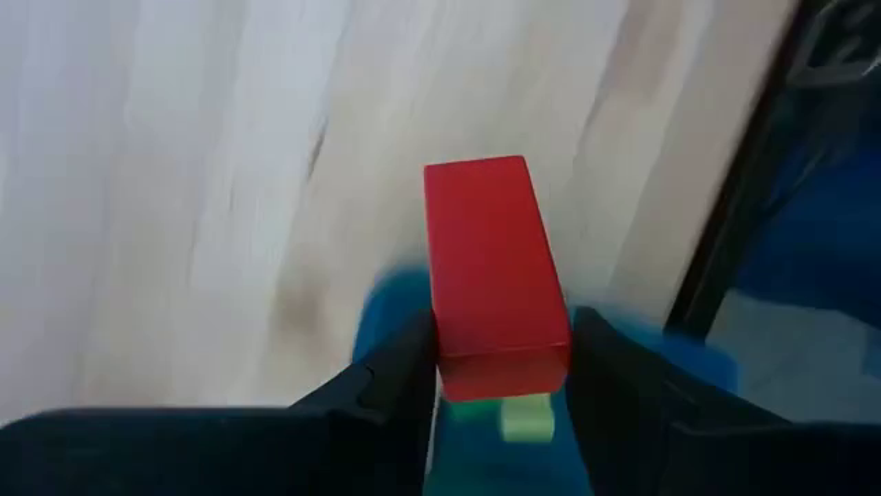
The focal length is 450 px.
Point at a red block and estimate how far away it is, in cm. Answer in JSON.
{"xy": [497, 296], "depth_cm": 10.1}
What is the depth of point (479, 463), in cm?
27.8
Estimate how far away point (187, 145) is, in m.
0.230
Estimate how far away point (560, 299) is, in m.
0.100
